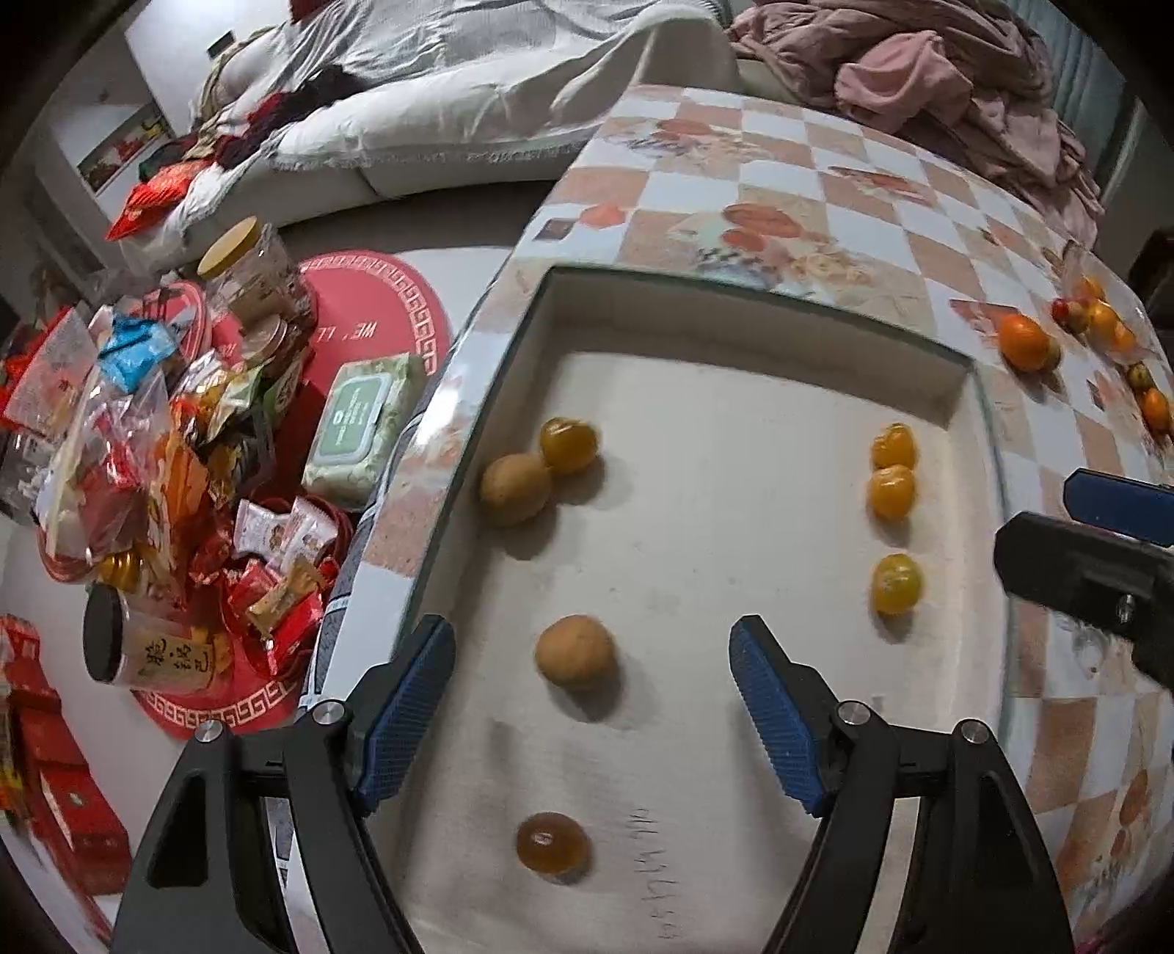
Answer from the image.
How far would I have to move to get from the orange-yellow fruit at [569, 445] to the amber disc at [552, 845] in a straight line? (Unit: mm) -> Roughly 137 millimetres.
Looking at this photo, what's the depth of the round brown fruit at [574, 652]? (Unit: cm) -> Roughly 13.1 centimetres.
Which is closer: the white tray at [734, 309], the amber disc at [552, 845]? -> The amber disc.
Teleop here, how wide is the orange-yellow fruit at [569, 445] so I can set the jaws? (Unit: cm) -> Roughly 2.3 centimetres.
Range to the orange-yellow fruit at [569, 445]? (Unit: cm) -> Roughly 16.5 centimetres.
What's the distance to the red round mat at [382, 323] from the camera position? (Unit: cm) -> Roughly 50.7 centimetres.
